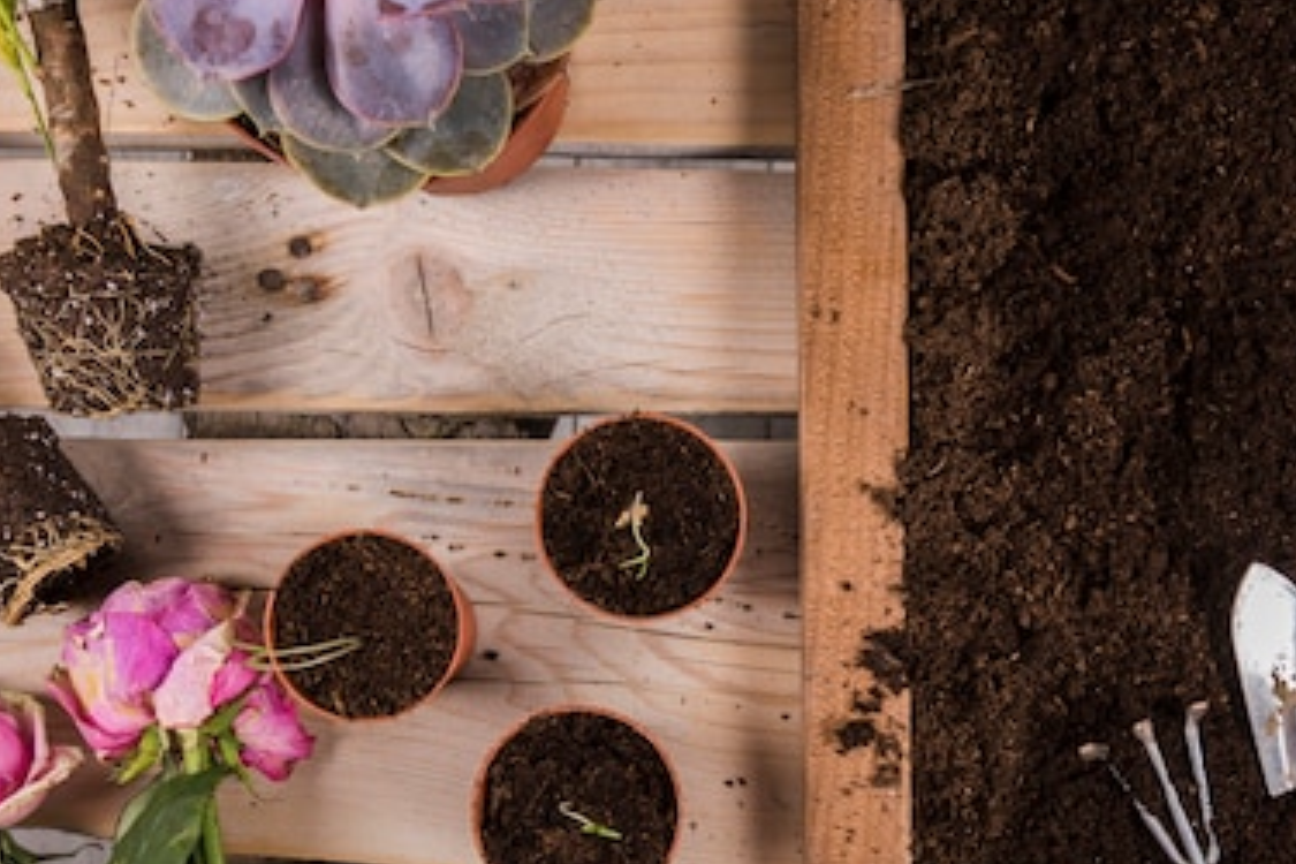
**Checking: how far is the pink peony flower seen at (174, 675) from my camera right now? Give it in m. Just the number.**
0.691

**Tell me if the pink peony flower seen at (174, 675) would slide into a 0.14 meters opening without touching the sides.**
Yes.

**What width must the gripper clear to close on the small clay pot filled with soil seen at (368, 627)? Give it in m. Just the number.**
0.069

